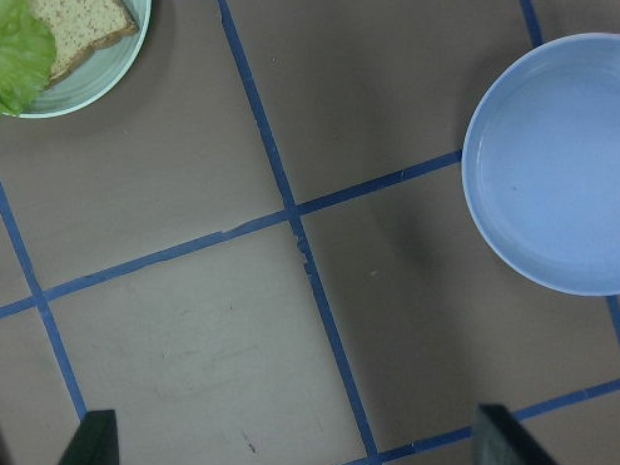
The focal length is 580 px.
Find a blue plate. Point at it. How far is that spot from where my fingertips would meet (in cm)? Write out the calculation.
Where the fingertips would meet: pixel (291, 420), depth ≈ 16.0 cm
Blue plate: pixel (552, 149), depth ≈ 49.2 cm
Forward = object depth - fingertip depth = 49.2 - 16.0 = 33.2 cm
Right of the fingertips ≈ 24.8 cm
Down from the fingertips ≈ -11.0 cm
Distance = √(forward² + right² + down²) = √(33.2² + 24.8² + (-11.0)²) = 42.9 cm
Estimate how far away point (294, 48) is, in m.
0.500
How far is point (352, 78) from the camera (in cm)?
50.0
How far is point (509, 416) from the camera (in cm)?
13.7
